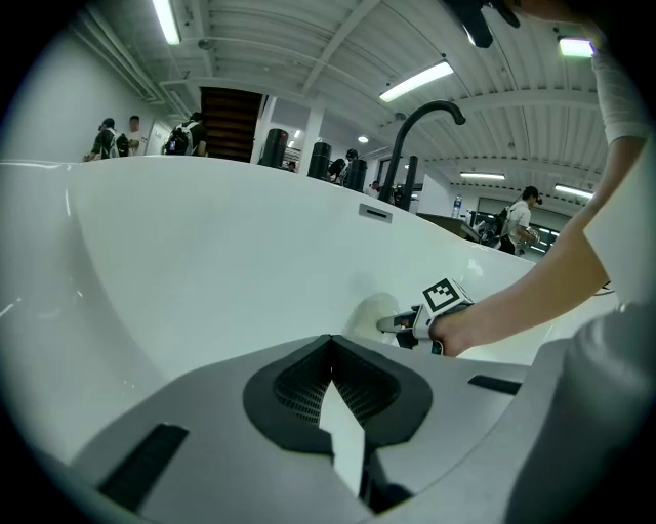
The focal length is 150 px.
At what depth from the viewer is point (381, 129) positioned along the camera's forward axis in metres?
2.783

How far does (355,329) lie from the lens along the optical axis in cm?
36.7

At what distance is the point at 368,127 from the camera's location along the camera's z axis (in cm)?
267.6

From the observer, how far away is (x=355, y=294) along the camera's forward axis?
14.35 inches

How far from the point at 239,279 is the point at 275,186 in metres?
0.180

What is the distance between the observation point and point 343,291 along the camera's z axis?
13.78 inches

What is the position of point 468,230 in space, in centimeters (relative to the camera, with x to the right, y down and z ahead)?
(123.6, -26.5, 113.3)

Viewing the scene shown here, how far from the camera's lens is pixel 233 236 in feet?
0.787

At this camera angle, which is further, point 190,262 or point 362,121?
point 362,121

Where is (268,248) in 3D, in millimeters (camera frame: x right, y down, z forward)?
(-117, -21, 269)

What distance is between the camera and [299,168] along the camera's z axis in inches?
95.72

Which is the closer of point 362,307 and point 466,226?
point 362,307

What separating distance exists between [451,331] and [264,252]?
0.346 metres

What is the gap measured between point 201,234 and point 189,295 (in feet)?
0.363

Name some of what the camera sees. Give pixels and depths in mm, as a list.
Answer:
- dark curved faucet (401, 134): 340 mm

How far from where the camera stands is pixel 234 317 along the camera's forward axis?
0.833 feet

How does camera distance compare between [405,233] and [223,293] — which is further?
[405,233]

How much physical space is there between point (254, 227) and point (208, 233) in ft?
0.265
